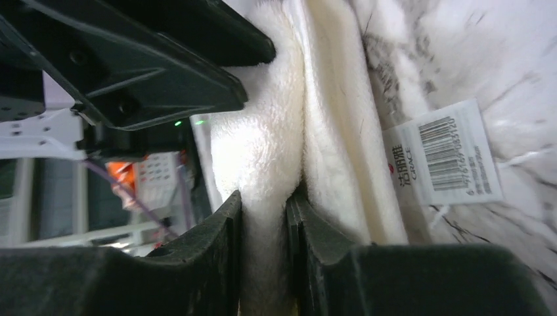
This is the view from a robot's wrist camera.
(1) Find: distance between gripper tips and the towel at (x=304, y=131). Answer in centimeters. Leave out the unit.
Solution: 4.2
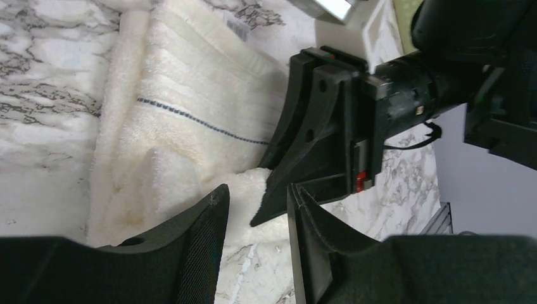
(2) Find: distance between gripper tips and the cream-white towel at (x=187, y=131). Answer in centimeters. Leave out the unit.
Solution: 6.1
